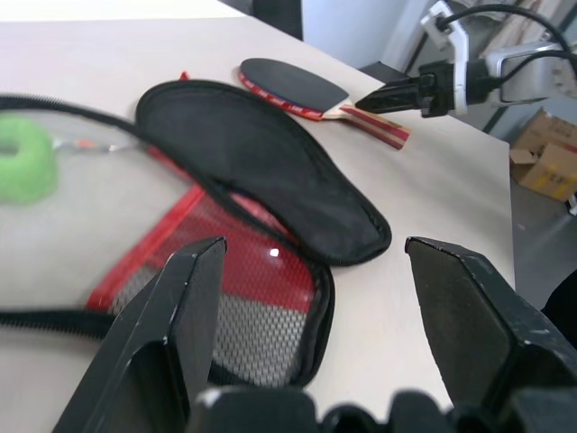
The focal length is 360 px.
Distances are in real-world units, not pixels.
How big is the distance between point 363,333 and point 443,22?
1.111ft

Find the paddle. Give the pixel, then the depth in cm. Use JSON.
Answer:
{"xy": [298, 85], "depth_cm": 51.5}

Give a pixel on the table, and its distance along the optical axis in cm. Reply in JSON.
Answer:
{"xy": [434, 194], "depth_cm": 40.3}

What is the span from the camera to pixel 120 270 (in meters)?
0.192

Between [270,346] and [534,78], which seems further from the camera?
[534,78]

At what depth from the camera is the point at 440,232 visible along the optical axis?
0.347 m

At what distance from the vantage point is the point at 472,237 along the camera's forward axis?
1.159 ft

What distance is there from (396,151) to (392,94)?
74mm

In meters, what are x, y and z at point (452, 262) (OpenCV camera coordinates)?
(0.037, 0.010, 0.081)

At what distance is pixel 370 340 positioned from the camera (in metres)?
0.227

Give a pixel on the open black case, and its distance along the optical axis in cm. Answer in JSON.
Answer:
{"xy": [257, 171], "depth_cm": 31.0}

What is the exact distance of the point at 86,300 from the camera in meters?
0.176

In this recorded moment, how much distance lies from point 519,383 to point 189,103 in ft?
1.175

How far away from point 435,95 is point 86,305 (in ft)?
1.257

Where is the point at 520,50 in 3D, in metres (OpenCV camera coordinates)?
(0.235, -0.169, 0.354)

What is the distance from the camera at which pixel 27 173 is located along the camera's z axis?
0.211 m

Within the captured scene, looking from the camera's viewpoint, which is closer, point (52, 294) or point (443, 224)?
point (52, 294)

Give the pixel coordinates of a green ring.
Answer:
(22, 167)

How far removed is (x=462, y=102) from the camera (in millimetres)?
378

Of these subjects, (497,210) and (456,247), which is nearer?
(456,247)

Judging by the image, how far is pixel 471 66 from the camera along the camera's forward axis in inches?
14.69
